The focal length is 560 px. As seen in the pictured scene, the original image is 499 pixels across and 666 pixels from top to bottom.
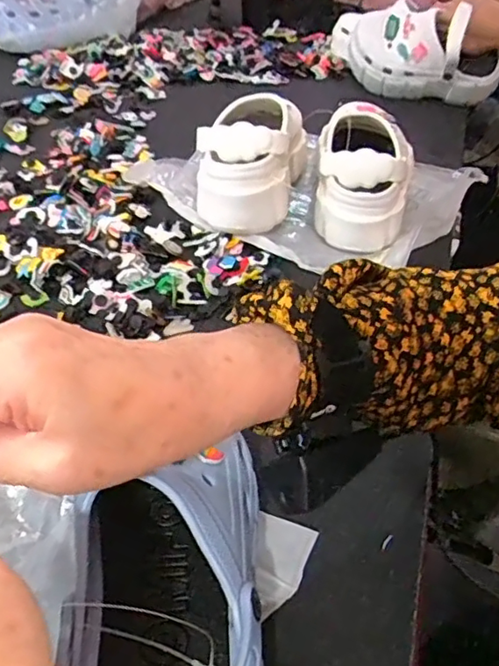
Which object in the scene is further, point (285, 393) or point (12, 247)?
point (12, 247)

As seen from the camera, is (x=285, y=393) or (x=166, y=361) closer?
(x=166, y=361)

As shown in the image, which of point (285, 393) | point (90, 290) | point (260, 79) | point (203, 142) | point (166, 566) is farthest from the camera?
point (260, 79)

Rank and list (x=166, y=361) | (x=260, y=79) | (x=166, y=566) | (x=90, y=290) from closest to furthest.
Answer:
(x=166, y=361) < (x=166, y=566) < (x=90, y=290) < (x=260, y=79)

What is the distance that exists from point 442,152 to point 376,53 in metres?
0.530

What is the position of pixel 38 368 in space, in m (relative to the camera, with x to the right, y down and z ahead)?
(-0.070, 0.012, 0.190)

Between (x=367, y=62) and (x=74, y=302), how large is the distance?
0.702 m

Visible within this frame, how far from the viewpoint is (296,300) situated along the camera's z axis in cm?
25.2

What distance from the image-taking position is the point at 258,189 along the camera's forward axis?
0.592 metres

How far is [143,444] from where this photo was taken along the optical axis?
21.2cm

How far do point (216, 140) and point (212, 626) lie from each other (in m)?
0.484

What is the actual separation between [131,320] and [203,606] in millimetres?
293

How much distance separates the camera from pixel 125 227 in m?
0.639

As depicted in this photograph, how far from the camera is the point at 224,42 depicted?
1.210 metres

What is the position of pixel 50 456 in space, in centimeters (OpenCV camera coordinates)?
(-7.2, 4.5, 20.3)

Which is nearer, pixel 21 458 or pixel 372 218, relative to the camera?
pixel 21 458

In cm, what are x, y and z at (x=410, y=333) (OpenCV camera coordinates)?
(8.6, 0.0, 29.5)

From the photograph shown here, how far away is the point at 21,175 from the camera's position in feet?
2.480

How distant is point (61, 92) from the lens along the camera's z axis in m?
0.955

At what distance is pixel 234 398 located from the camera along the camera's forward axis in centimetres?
23.6

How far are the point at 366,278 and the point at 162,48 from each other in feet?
3.206

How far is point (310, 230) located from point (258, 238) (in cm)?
7.7

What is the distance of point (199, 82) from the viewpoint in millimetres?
1047
